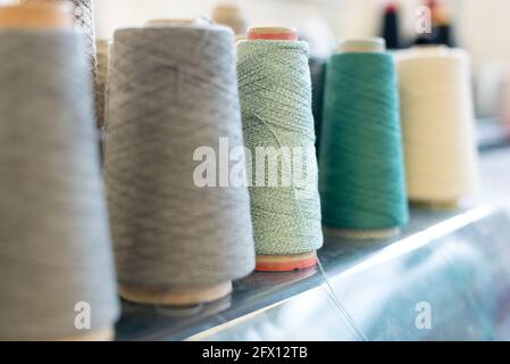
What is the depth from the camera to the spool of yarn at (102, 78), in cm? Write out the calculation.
Edges: (103, 39), (103, 127)
Physical size across the line of sight ~ 9.3 cm
Apparent size = 127 - 39 = 88 px
Focal length ~ 620 px
Depth = focal length * physical size / apparent size = 620 * 9.3 / 88 = 65.5 cm
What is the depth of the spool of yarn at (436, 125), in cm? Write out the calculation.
Edges: (430, 46), (446, 204)
Physical size across the line of sight ~ 22.5 cm
Apparent size = sqrt((446 - 430)**2 + (204 - 46)**2) = 159 px
Depth = focal length * physical size / apparent size = 620 * 22.5 / 159 = 87.7 cm
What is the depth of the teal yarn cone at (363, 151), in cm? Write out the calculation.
Edges: (349, 39), (367, 238)
Physical size across the line of sight ~ 23.1 cm
Apparent size = sqrt((367 - 349)**2 + (238 - 39)**2) = 200 px
Depth = focal length * physical size / apparent size = 620 * 23.1 / 200 = 71.6 cm
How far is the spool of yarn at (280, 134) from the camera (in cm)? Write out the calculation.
Edges: (271, 27), (289, 270)
Physical size across the line of sight ~ 22.3 cm
Apparent size = sqrt((289 - 271)**2 + (270 - 27)**2) = 244 px
Depth = focal length * physical size / apparent size = 620 * 22.3 / 244 = 56.7 cm
